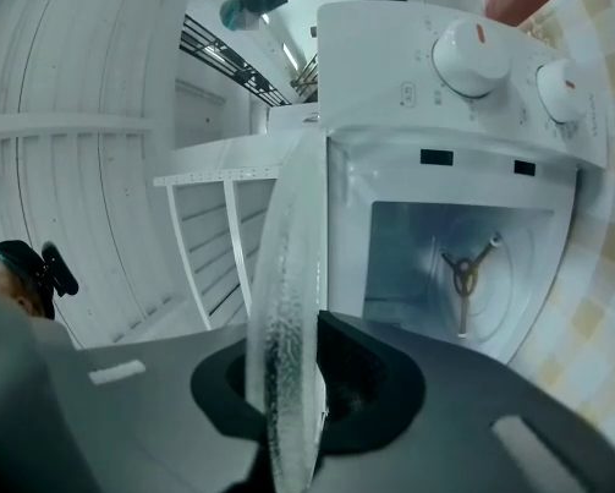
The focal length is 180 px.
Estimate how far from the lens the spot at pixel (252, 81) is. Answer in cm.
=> ~346.3 cm
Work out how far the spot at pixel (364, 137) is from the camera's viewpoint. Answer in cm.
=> ~9.6 cm
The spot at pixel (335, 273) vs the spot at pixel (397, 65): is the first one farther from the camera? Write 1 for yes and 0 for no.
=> 1
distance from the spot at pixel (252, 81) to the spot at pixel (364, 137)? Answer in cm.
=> ~543.4 cm
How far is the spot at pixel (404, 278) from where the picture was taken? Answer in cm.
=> ~40.1 cm
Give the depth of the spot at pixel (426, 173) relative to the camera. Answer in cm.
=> ~10.1 cm
